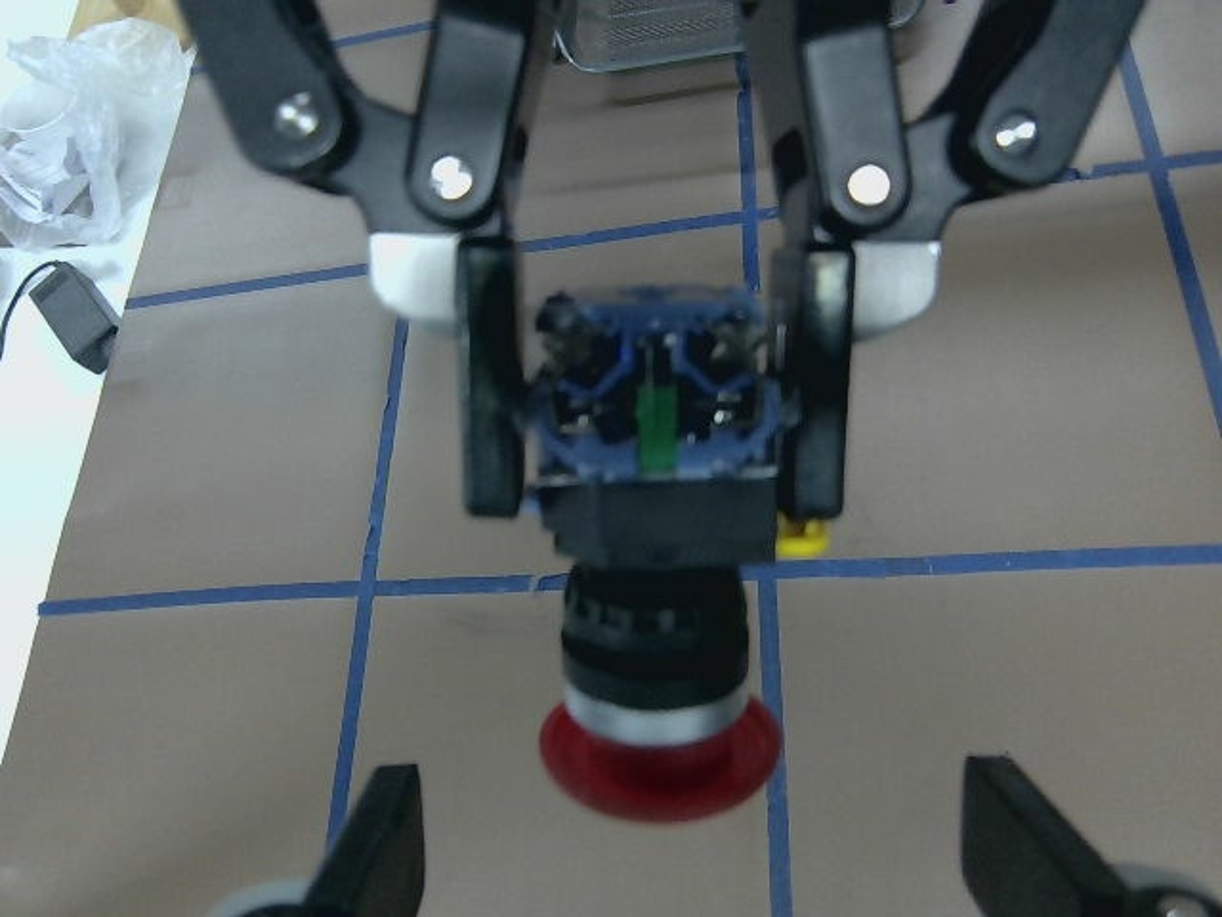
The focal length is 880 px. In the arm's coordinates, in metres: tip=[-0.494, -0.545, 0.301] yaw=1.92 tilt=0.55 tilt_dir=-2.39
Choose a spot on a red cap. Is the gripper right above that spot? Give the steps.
Red cap: at (701, 778)
Spot straight below the gripper: (737, 795)
Error right in the picture ≈ -0.008 m
Error up in the picture ≈ 0.004 m
Picture right, in the arm's axes = (cos(yaw), sin(yaw)) = (cos(1.92), sin(1.92)) = (-0.342, 0.940)
Picture up, in the arm's axes = (-sin(yaw), cos(yaw)) = (-0.940, -0.342)
Move = error right × picture right + error up × picture up = -0.008 × (-0.342, 0.940) + 0.004 × (-0.940, -0.342) = (-0.001, -0.009) m
New position = tip + move = (-0.494, -0.545) + (-0.001, -0.009) = (-0.495, -0.554) m
Length of the move = √((-0.001)² + (-0.009)²) = 0.009 m
Lined up (within 0.02 m)? 0.009 < 0.02, so yes
